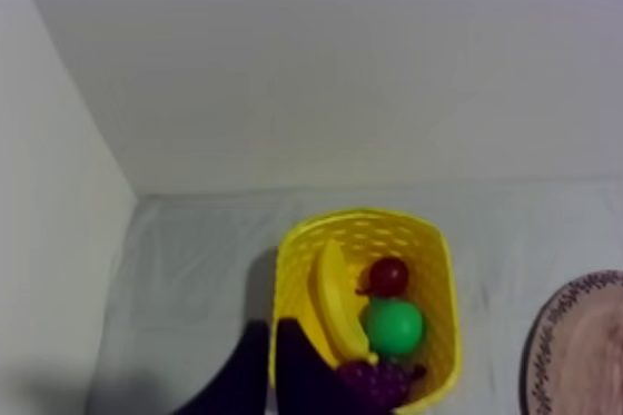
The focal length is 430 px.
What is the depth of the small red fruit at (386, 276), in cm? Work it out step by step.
True span ≈ 5.0 cm
Endpoints: (367, 273), (407, 281)
Span in the image = √((407 − 367)² + (281 − 273)²) = 41 px
Distance = focal length × true span ÷ span in the image = 430 × 5.0 ÷ 41 = 52.4 cm
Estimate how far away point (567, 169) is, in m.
0.559
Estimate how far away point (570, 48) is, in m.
0.413
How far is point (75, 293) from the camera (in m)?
0.483
